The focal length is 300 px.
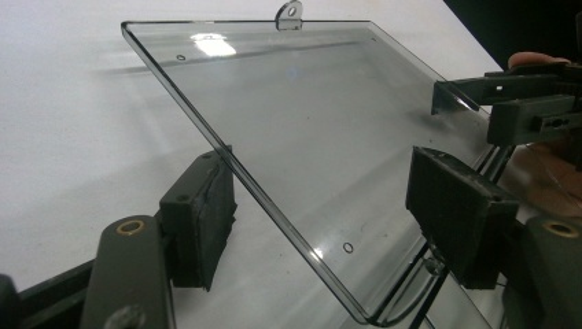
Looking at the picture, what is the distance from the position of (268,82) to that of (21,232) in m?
0.12

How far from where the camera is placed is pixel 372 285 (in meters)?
0.11

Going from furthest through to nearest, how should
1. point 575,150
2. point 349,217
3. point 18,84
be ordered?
point 575,150 → point 349,217 → point 18,84

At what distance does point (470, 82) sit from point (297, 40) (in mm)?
129

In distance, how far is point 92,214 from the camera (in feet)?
0.29

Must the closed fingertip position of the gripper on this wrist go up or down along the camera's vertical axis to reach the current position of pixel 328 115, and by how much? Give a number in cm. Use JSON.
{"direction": "up", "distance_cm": 2.9}

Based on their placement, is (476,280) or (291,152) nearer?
(476,280)

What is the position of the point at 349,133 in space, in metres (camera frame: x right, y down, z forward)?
(0.033, -0.018, 0.168)

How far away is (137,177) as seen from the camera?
0.10 meters

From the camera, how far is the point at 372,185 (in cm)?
15.4

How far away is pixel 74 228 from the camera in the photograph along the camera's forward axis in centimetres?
8.6

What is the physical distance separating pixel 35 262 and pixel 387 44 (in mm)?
272

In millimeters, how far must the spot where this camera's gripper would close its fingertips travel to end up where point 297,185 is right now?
15

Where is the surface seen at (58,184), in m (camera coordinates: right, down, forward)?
(-0.070, 0.006, 0.089)

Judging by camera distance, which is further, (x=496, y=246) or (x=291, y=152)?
(x=291, y=152)

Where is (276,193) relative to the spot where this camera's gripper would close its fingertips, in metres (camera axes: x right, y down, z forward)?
(-0.015, 0.009, 0.003)

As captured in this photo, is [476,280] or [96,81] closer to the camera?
[476,280]

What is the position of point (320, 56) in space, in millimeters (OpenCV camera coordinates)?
(19, -71, 195)

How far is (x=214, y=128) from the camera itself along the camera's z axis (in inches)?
4.62

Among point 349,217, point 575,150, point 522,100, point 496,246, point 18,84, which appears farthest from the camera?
point 575,150

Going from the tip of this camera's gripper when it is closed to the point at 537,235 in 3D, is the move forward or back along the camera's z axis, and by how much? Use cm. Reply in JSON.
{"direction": "back", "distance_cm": 5.9}

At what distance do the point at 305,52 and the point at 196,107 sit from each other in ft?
0.32

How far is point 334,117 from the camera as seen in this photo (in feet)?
0.56

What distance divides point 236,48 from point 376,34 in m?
0.16

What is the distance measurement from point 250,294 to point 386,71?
7.69 inches

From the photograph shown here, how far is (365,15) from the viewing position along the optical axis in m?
0.28

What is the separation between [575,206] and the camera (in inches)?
8.38
